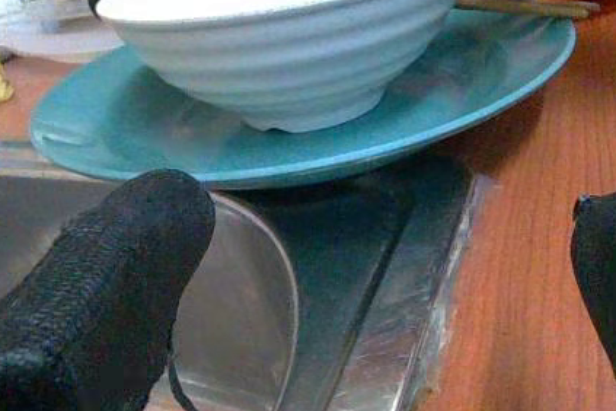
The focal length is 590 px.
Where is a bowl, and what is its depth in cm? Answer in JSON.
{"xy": [290, 24], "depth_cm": 18.7}
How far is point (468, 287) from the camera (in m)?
0.177
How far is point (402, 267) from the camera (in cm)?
18.4
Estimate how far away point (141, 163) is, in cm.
22.6
